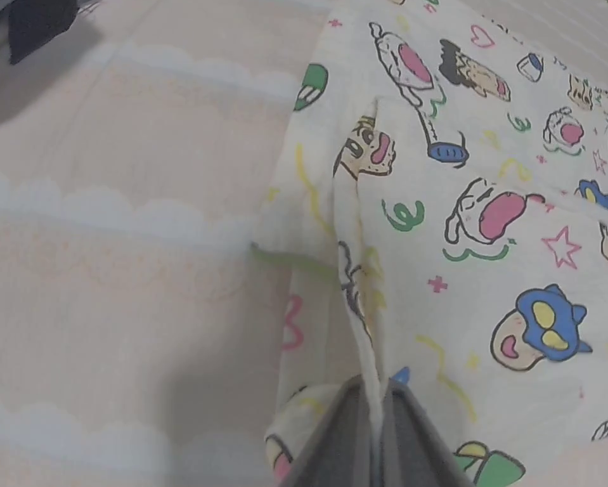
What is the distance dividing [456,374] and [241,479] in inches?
3.19

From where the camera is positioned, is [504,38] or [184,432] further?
[504,38]

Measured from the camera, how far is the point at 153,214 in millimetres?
120

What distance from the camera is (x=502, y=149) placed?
0.17m

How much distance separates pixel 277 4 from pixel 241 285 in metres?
0.16

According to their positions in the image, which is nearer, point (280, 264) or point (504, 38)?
point (280, 264)

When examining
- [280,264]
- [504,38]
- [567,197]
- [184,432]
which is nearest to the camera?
[184,432]

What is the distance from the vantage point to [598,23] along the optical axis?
13.78 inches

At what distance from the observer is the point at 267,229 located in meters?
0.13

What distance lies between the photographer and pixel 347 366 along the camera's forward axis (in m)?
0.11

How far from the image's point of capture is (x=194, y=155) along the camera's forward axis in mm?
130

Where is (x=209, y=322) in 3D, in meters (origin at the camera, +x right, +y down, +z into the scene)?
(-0.033, 0.027, 0.112)

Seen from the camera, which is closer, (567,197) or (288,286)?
(288,286)

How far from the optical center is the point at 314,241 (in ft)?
0.41

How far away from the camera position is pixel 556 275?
124mm

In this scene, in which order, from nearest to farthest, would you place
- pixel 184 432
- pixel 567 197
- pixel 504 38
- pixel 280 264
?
1. pixel 184 432
2. pixel 280 264
3. pixel 567 197
4. pixel 504 38

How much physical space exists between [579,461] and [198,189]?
0.22 meters

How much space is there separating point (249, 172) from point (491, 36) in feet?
0.74

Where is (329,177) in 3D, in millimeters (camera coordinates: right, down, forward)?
(10, -27, 135)

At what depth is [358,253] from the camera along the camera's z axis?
4.64 inches

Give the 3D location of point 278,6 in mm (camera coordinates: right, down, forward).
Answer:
(-21, -138, 166)

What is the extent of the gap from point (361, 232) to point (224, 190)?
55mm

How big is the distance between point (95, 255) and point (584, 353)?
20.2cm
